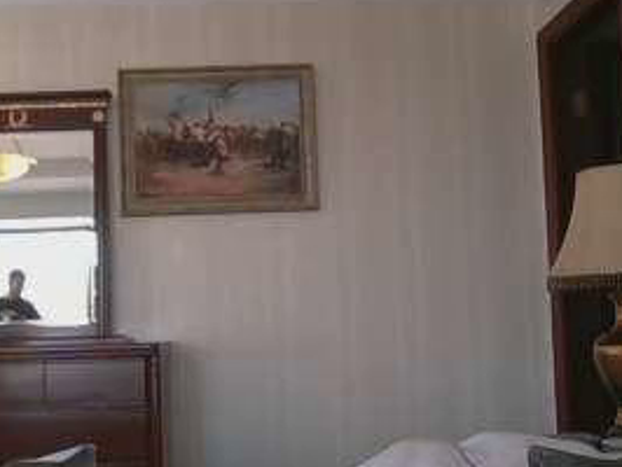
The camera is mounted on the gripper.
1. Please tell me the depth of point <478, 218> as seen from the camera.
3.816 m
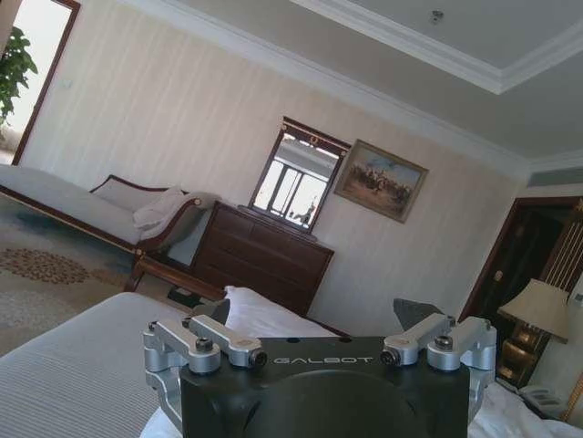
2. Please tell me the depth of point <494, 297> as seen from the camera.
3.549 m
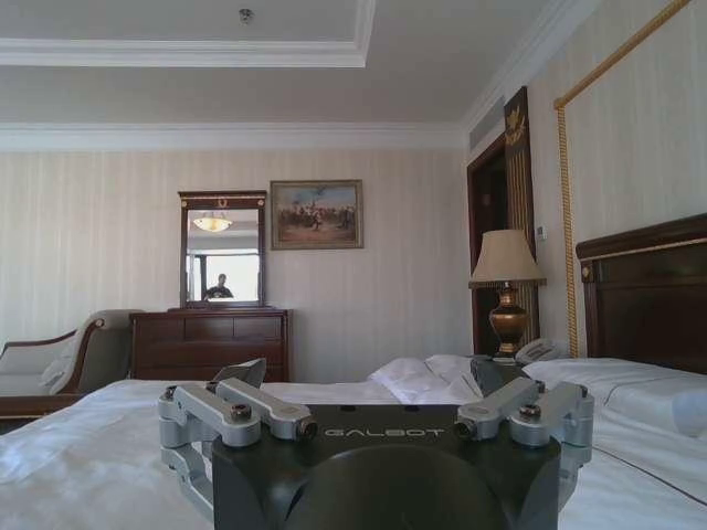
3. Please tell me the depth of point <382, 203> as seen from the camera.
3.829 m
